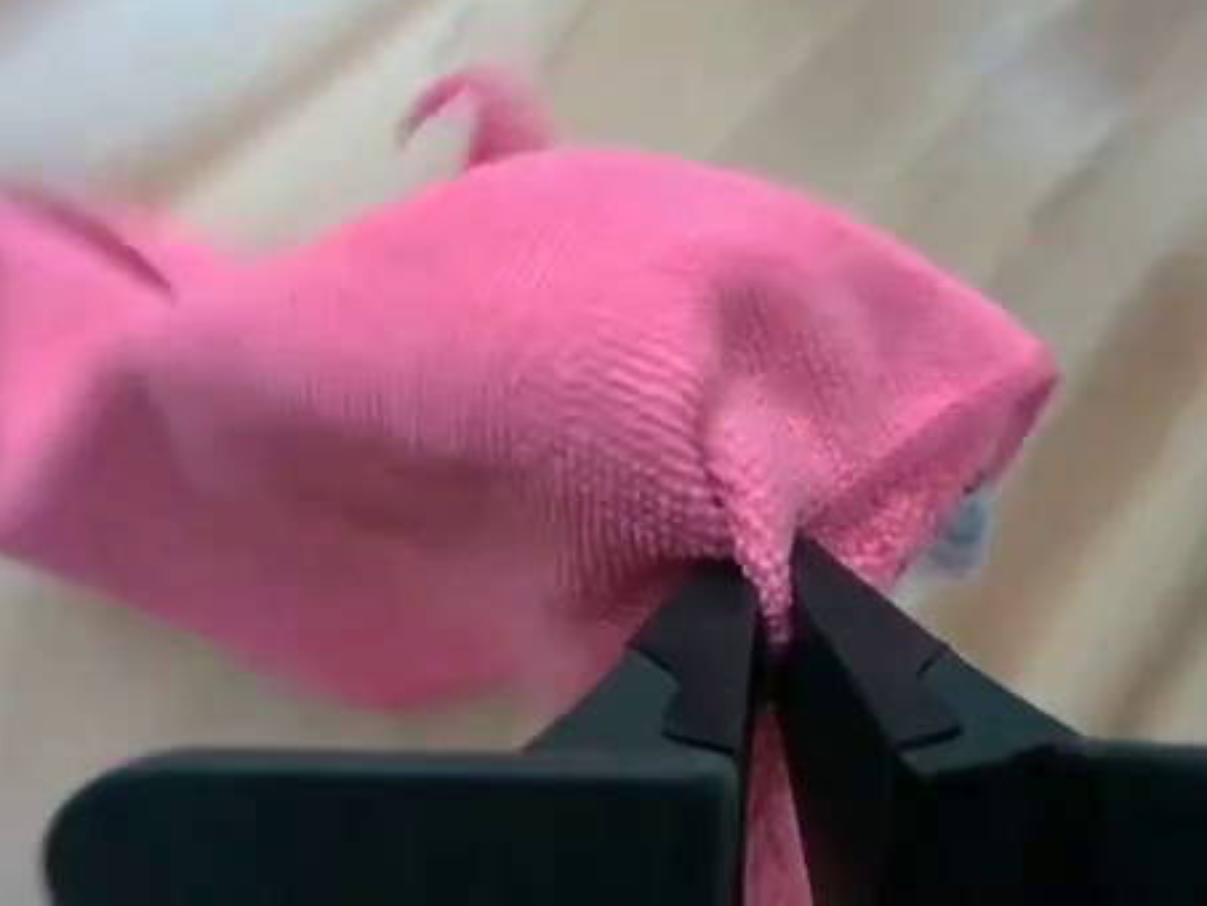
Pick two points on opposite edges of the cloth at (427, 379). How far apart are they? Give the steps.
Physical size ~ 16.3 cm
Endpoints: (308, 683), (535, 108)
Size in pixels = sqrt((535 - 308)**2 + (683 - 108)**2) = 618 px
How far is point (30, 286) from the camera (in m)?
0.194
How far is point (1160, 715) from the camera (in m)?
0.263
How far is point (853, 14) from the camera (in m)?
0.277
